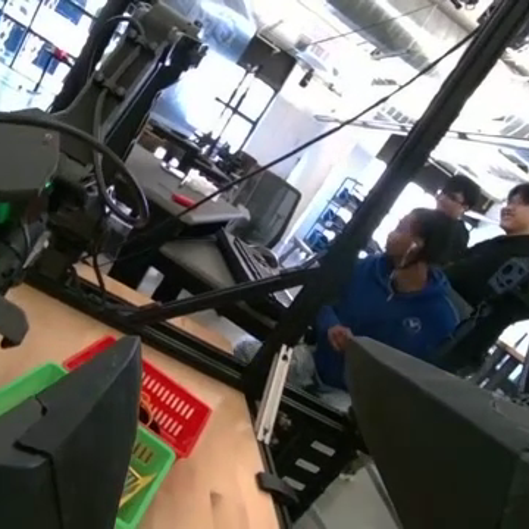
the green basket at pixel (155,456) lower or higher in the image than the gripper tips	Lower
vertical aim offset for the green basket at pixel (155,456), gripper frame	Down: 25 cm
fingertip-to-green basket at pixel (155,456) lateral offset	Left: 5 cm
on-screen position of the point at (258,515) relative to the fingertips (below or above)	Below
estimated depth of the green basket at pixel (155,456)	44 cm
